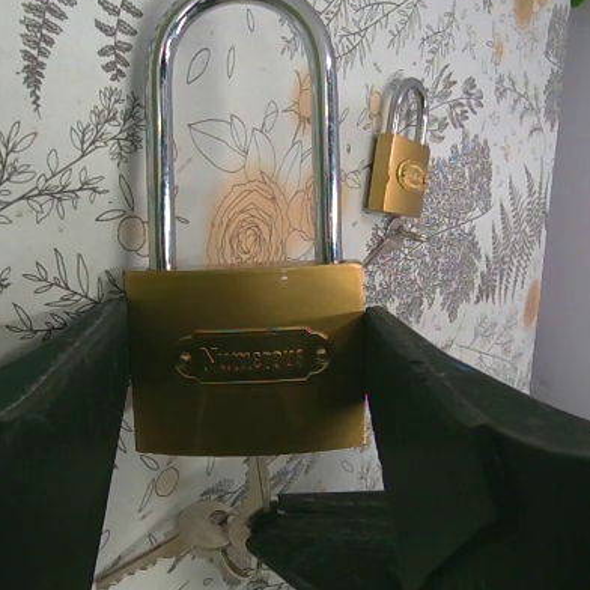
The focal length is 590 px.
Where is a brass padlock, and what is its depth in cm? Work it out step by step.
Location: (249, 354)
Edge pixels: (149, 221), (340, 209)
Span in the image = √((340 − 149)² + (221 − 209)²) = 191 px
True span ≈ 4.6 cm
Distance = focal length × true span ÷ span in the image = 590 × 4.6 ÷ 191 = 14.2 cm
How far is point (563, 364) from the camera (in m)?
0.52
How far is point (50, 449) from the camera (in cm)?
9.1
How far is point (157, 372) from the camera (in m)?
0.14
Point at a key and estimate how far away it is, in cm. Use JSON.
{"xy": [200, 536], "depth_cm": 18.1}
